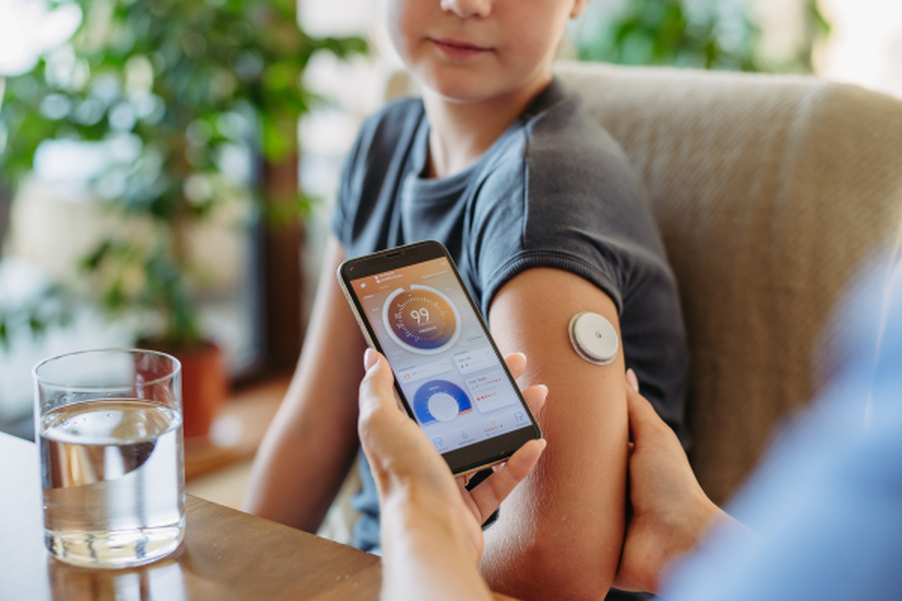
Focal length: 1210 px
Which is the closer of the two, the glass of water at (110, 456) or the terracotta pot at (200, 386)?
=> glass of water
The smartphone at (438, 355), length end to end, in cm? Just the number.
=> 13.5
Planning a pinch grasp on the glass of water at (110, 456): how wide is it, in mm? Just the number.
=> 71
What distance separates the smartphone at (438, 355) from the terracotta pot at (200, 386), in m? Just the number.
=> 0.982
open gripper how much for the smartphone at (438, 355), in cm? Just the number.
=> 5.9
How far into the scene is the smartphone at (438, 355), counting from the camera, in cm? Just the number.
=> 68.1
